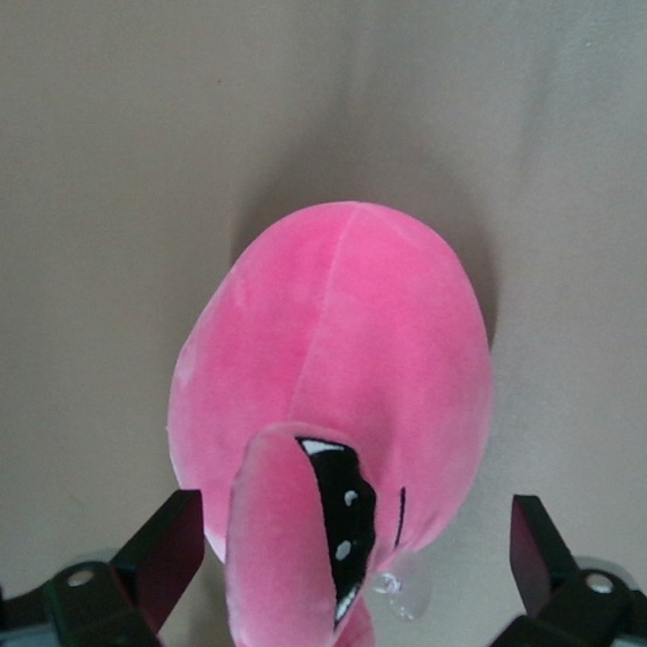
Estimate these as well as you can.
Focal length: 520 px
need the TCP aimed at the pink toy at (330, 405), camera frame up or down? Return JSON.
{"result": "up"}
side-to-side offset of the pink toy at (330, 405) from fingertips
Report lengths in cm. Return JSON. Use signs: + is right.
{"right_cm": -0.8}
